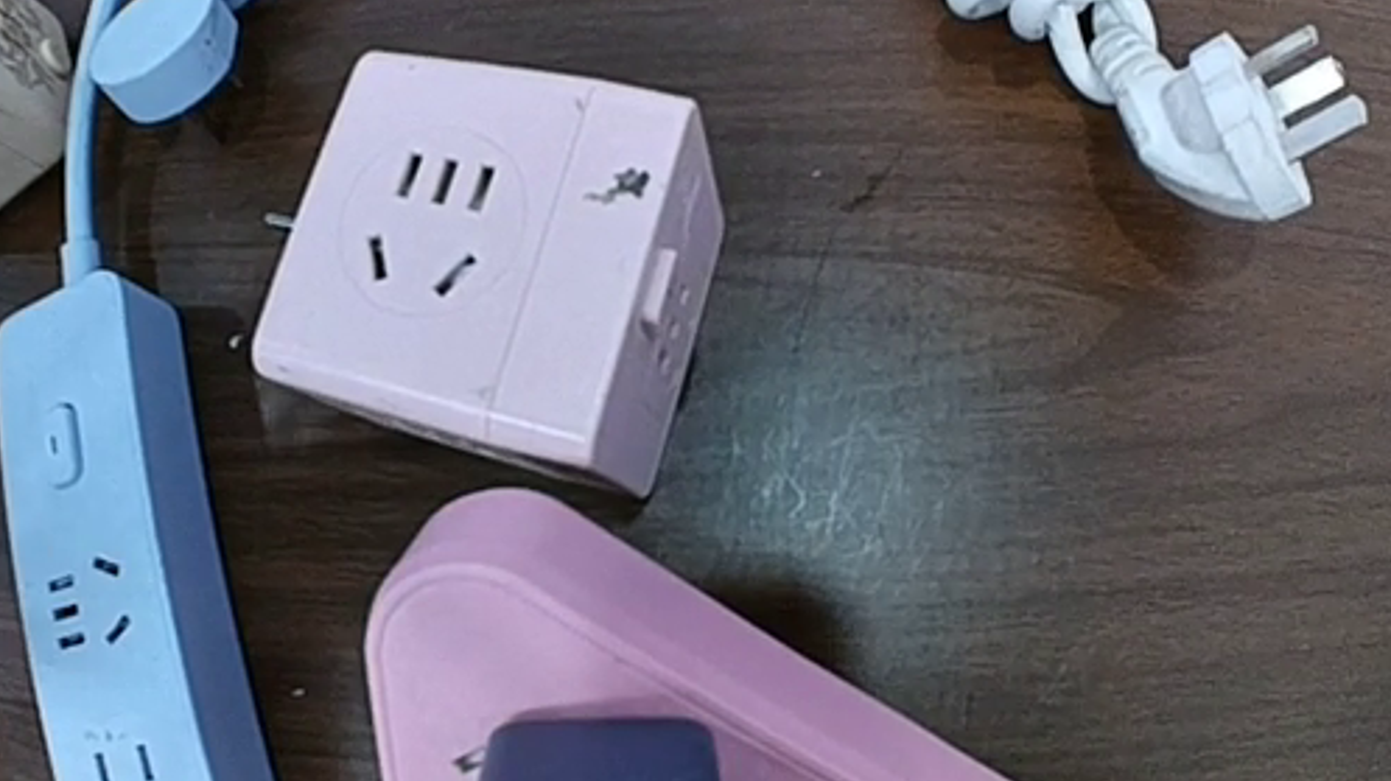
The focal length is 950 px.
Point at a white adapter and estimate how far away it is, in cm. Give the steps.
Position in the image: (491, 286)
Edge pixels: (446, 439), (550, 76)
Apparent span = √((550 - 446)² + (439 - 76)²) = 378 px
Physical span ≈ 5.8 cm
Distance from the camera = focal length × physical span / apparent span = 950 × 5.8 / 378 = 14.6 cm
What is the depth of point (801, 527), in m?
0.179
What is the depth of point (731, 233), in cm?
19.4
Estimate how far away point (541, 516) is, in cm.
12.0
